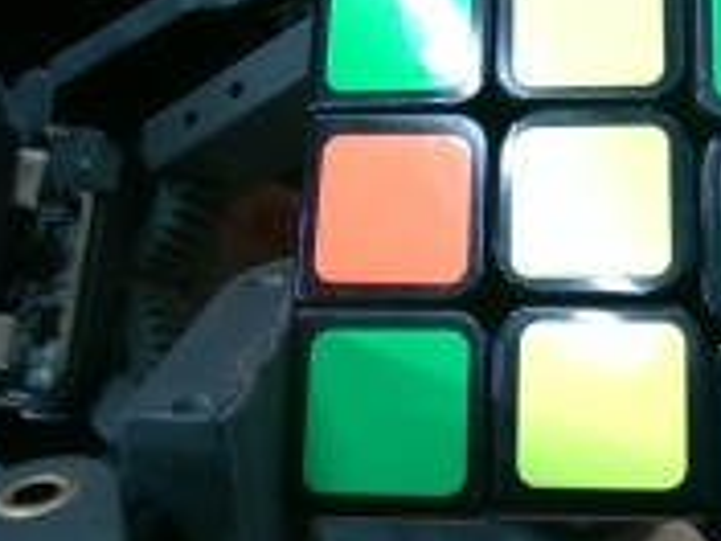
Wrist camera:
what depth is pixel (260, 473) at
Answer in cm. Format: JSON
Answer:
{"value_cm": 7.7}
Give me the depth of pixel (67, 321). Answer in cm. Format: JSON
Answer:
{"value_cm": 14.9}
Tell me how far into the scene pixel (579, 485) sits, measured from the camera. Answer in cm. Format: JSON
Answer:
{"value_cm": 7.9}
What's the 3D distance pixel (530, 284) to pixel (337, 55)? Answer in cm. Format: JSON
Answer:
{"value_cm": 3.0}
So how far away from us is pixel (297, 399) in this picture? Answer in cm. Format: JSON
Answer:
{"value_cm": 8.3}
